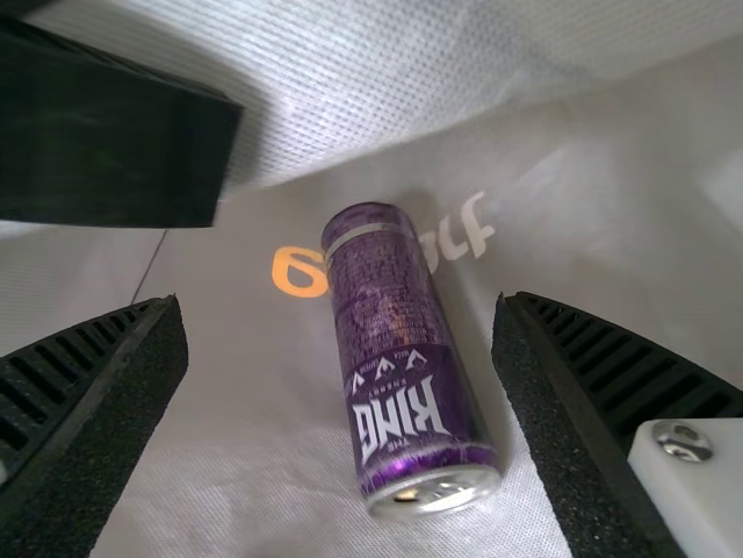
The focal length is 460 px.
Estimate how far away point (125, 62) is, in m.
0.07
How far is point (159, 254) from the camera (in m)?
0.25
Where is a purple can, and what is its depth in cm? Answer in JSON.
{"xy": [401, 349], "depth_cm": 18.3}
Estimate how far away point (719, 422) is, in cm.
6.3
